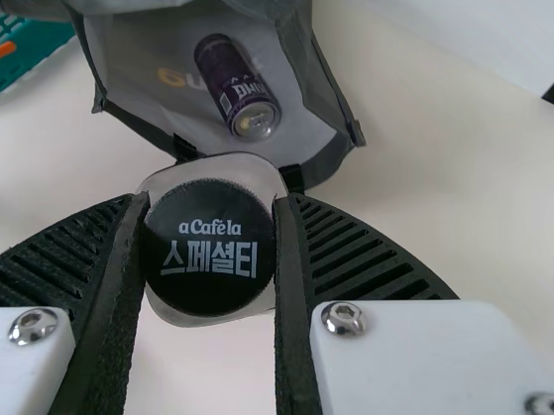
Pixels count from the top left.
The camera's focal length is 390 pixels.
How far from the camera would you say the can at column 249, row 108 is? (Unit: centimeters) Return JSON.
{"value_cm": 41.0}
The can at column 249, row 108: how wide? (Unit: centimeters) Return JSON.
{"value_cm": 5.7}
